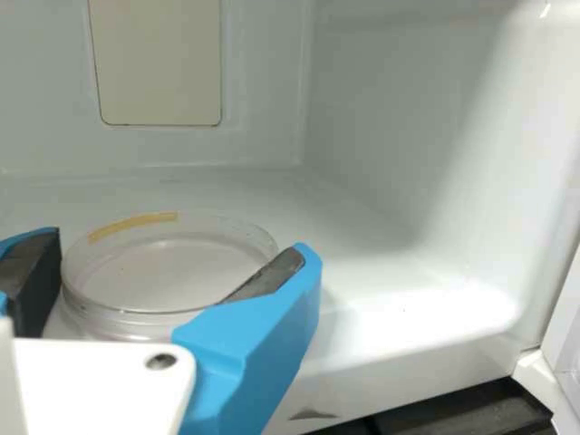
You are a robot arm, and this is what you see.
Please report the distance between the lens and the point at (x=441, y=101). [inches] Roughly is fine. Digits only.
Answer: 9
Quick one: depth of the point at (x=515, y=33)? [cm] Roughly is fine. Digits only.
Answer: 18
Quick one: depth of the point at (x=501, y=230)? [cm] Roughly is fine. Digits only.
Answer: 19
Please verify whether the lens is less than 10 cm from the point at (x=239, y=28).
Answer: no
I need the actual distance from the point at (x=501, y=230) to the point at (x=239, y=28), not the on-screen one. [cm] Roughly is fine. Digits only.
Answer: 24
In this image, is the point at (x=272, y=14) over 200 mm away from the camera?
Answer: yes
